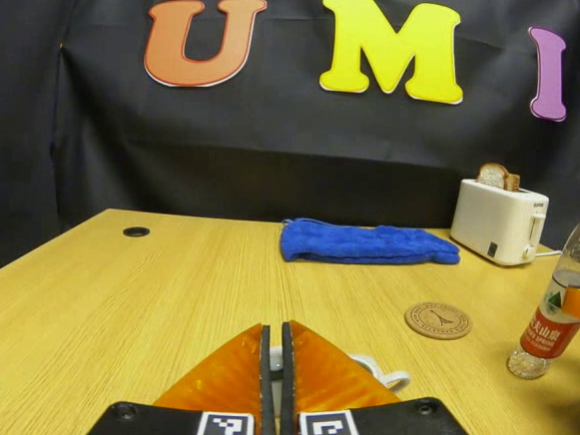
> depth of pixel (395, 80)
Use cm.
about 64.1 cm
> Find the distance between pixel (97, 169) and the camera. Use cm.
about 72.9 cm
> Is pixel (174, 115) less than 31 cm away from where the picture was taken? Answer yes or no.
no
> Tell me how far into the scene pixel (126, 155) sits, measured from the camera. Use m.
about 0.707 m
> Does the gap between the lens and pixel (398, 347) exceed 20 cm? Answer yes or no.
yes
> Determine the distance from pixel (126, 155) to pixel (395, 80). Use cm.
about 68.3 cm
